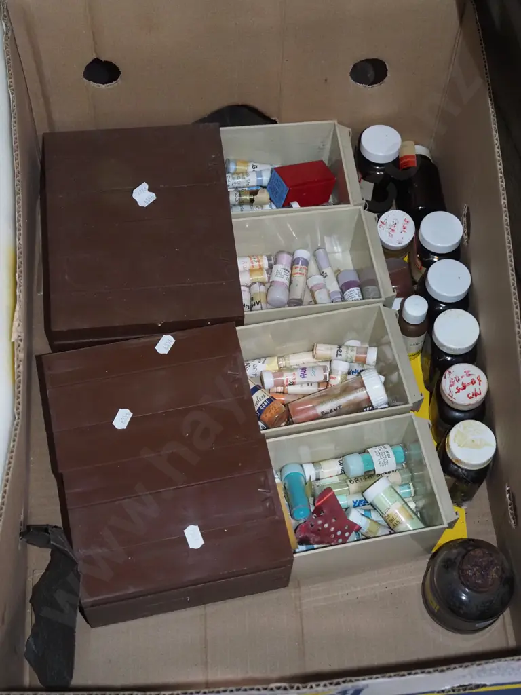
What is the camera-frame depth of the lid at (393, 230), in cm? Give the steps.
Edges: (395, 209), (395, 251)
True size parallel to the image plane ≈ 3.6 cm
Apparent size = 251 - 209 = 42 px
Focal length ≈ 1090 px
Distance from the camera = focal length × true size / apparent size = 1090 × 3.6 / 42 = 93.4 cm
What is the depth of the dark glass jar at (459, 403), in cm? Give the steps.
Edges: (452, 366), (441, 441)
True size parallel to the image plane ≈ 6.4 cm
Apparent size = √((452 - 441)² + (441 - 366)²) = 76 px
Distance from the camera = focal length × true size / apparent size = 1090 × 6.4 / 76 = 91.8 cm
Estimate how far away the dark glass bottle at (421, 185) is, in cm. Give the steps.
Edges: (415, 144), (428, 214)
True size parallel to the image plane ≈ 6.7 cm
Apparent size = √((428 - 415)² + (214 - 144)²) = 71 px
Distance from the camera = focal length × true size / apparent size = 1090 × 6.7 / 71 = 102.9 cm
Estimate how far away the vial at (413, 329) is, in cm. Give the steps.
Edges: (413, 294), (412, 356)
True size parallel to the image plane ≈ 5.4 cm
Apparent size = √((413 - 412)² + (356 - 294)²) = 62 px
Distance from the camera = focal length × true size / apparent size = 1090 × 5.4 / 62 = 94.9 cm
